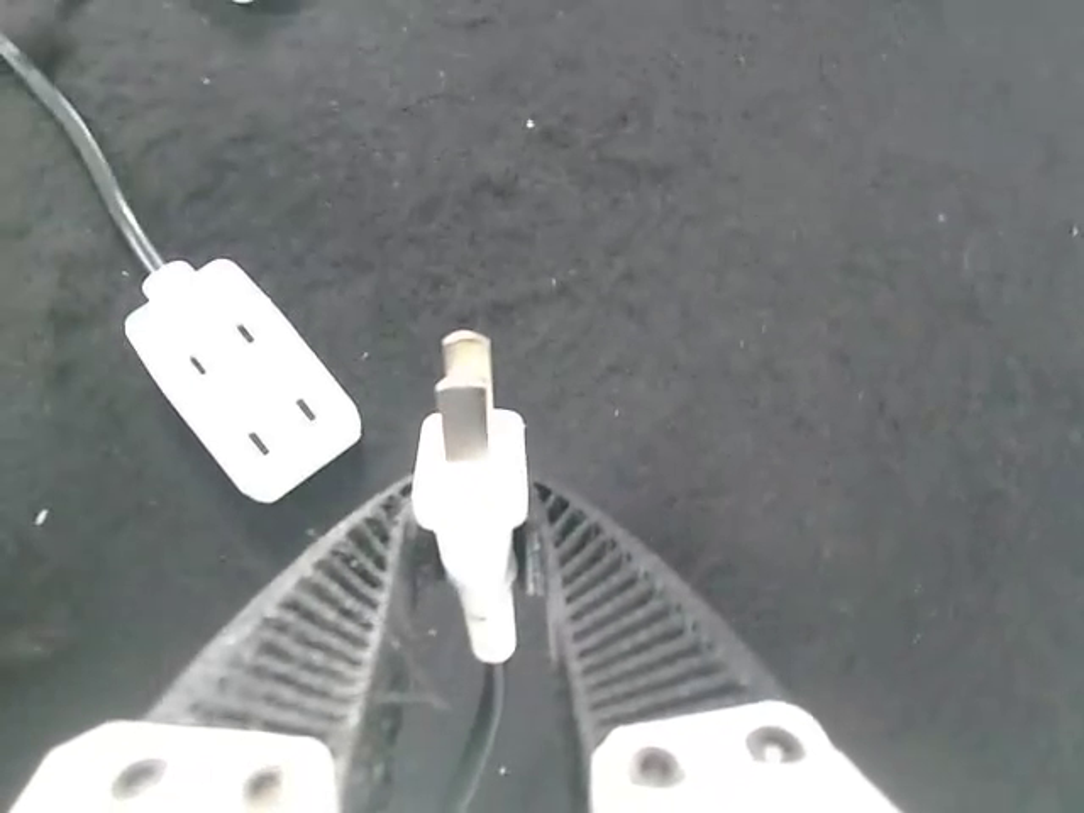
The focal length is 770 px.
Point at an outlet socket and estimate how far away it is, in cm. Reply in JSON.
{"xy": [244, 397], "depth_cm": 17.0}
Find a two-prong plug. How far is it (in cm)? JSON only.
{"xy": [471, 461], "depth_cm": 11.4}
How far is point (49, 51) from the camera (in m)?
0.195
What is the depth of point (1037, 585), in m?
0.200
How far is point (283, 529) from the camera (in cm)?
17.7
